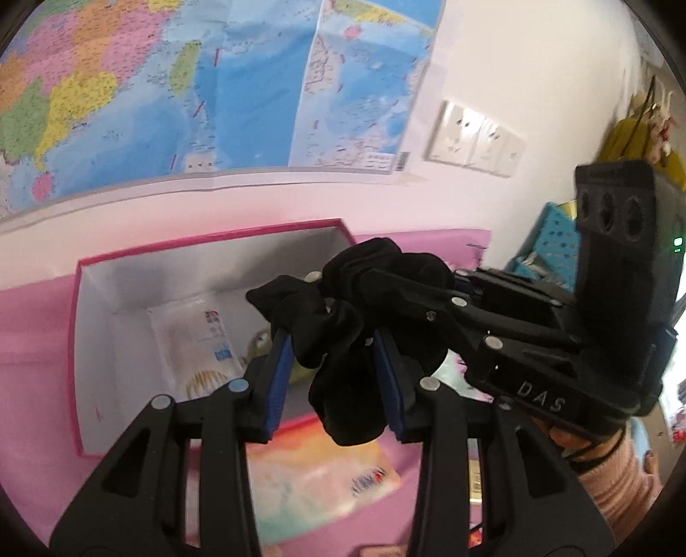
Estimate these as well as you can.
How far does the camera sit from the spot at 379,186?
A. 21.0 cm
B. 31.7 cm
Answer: B
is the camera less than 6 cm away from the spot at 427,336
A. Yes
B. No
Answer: B
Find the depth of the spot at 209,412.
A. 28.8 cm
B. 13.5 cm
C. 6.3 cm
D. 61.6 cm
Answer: C
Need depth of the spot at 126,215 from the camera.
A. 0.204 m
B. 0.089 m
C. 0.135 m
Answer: A
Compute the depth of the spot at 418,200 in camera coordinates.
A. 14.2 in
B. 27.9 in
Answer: A
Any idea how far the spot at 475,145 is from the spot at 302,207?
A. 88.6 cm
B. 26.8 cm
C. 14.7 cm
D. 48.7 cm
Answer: B
